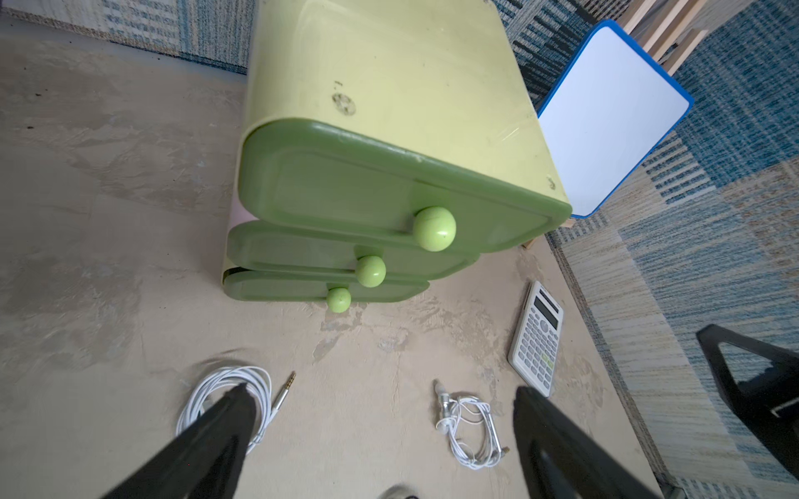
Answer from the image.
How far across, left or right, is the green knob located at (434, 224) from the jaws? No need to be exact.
25 mm right.
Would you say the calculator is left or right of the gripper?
Right.
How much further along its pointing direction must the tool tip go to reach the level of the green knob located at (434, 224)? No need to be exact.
Around 74 mm.
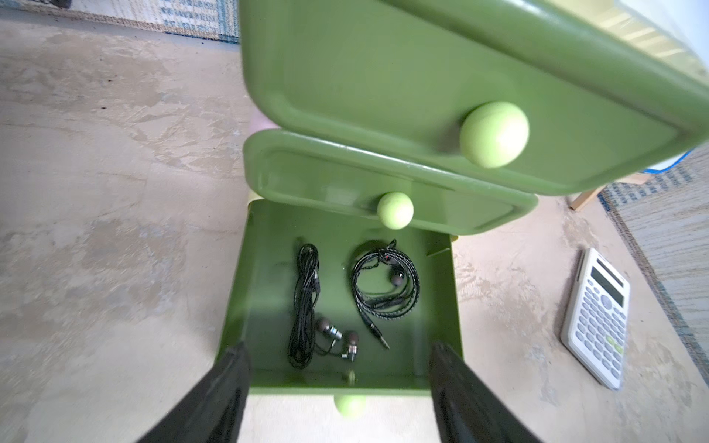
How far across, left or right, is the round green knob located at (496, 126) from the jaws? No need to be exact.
55 mm right.
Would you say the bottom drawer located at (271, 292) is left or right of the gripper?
Left.
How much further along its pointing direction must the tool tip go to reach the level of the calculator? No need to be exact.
Around 155 mm.
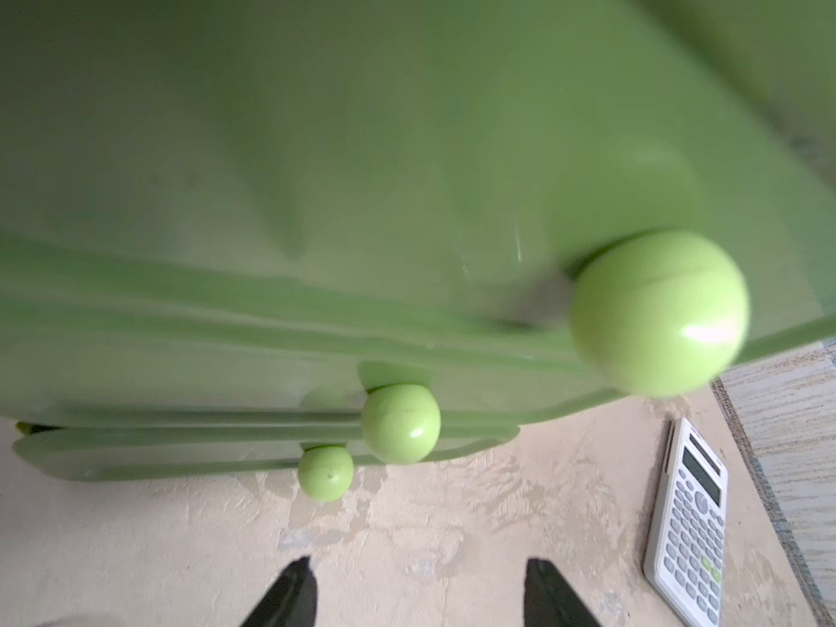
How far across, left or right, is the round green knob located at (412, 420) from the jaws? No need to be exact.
4 mm left.
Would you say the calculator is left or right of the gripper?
Right.
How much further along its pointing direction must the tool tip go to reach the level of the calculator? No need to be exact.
Around 170 mm.
